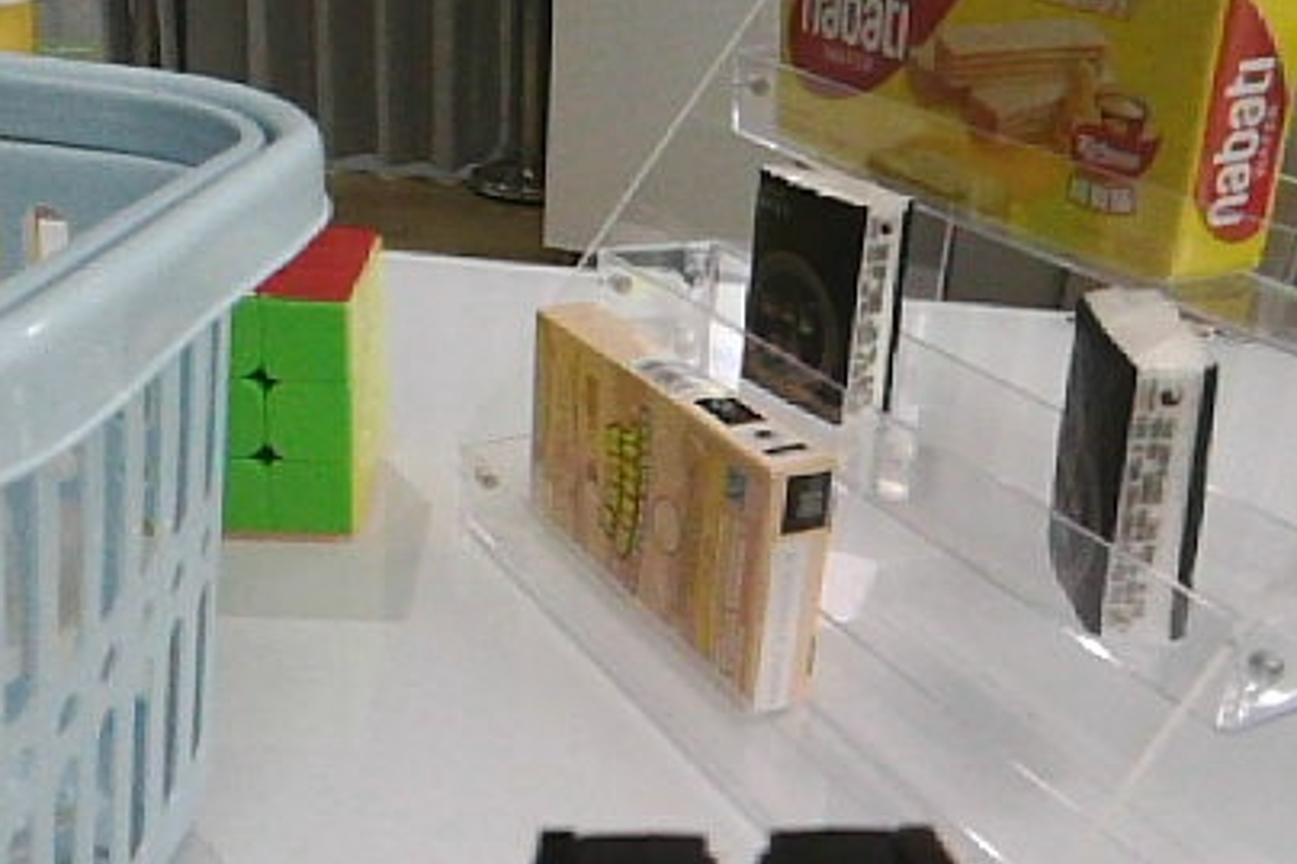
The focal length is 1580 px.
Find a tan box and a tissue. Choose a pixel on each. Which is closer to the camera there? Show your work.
Tan box: pixel (682, 502), depth ≈ 49.1 cm
Tissue: pixel (1134, 464), depth ≈ 37.4 cm
Compare the depths: 37.4 < 49.1
Answer: tissue
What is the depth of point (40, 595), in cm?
26.9
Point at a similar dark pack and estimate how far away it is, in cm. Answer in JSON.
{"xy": [823, 290], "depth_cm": 49.9}
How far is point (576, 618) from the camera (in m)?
0.535
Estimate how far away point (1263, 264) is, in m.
0.456
